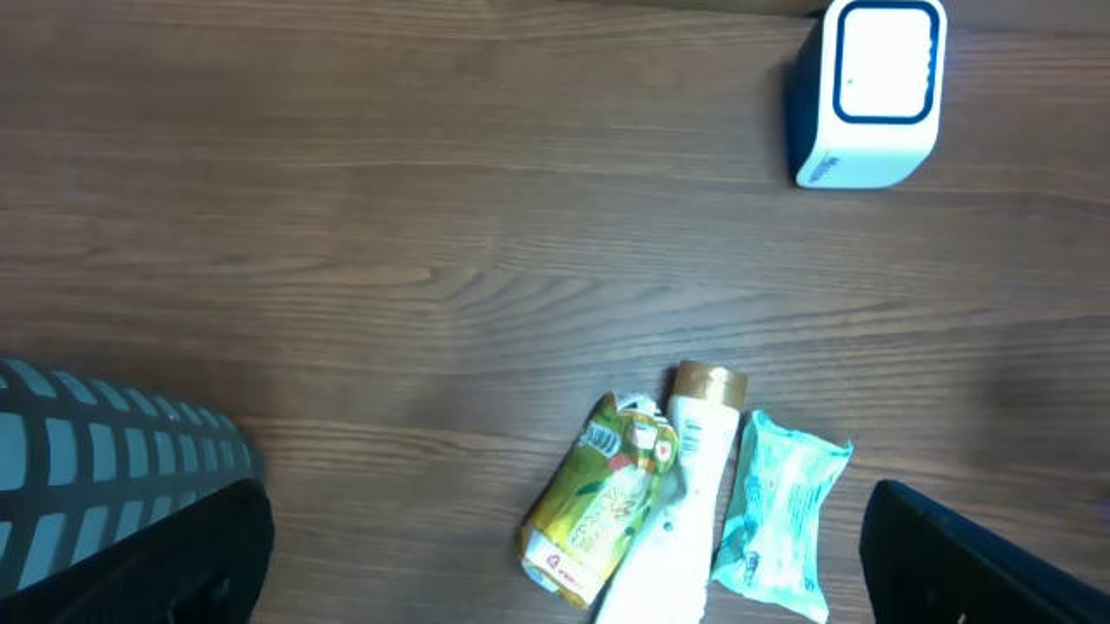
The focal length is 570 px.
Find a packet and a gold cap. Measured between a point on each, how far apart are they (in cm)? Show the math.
Packet: at (580, 529), depth ≈ 35.8 cm
Gold cap: at (706, 382), depth ≈ 37.7 cm
Gap across the image ≈ 12.5 cm
Depth gap = 37.7 − 35.8 = 1.9 cm
Total distance = √(gap across the image² + depth gap²) = √(12.5² + 1.9²) = 12.6 cm
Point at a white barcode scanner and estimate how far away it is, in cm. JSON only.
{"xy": [869, 68], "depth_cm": 39.8}
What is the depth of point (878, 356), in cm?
43.1
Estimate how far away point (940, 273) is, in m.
0.446
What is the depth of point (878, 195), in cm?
45.9
